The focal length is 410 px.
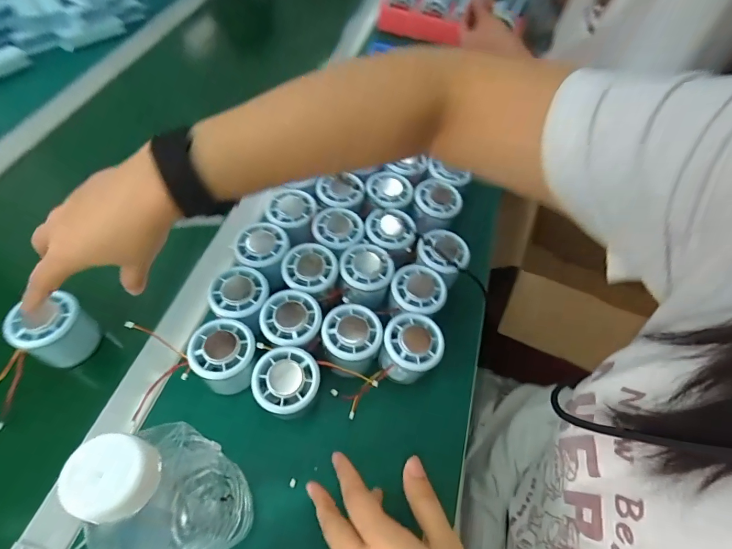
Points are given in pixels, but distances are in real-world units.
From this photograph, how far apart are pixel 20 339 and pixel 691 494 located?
491 mm

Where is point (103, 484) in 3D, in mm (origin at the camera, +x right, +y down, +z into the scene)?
(-101, 81, 157)

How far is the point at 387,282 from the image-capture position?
41.9 centimetres

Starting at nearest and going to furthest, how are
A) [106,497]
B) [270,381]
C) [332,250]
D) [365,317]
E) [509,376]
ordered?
[106,497] → [270,381] → [365,317] → [332,250] → [509,376]

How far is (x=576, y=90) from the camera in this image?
22.8 centimetres

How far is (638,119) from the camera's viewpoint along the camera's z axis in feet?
0.681

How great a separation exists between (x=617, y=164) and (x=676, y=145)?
0.084 ft

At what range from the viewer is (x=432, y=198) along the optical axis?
0.484 meters

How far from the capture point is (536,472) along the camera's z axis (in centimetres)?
37.8

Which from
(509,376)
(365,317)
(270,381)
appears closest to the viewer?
(270,381)

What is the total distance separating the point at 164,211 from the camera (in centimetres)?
26.0

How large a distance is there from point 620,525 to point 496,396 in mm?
357

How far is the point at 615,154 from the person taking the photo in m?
0.214

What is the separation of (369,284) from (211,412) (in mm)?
193

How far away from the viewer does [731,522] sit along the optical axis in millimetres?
178

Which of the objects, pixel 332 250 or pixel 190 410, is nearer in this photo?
pixel 190 410

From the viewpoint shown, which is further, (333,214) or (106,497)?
(333,214)

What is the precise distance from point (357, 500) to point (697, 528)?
0.193 metres

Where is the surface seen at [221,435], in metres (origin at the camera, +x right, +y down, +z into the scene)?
(-0.132, 0.147, 0.372)

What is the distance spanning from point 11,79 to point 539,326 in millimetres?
929

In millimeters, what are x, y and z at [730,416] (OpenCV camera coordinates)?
(164, 64, 182)

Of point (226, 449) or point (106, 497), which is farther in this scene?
point (226, 449)

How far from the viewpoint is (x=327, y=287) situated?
415mm
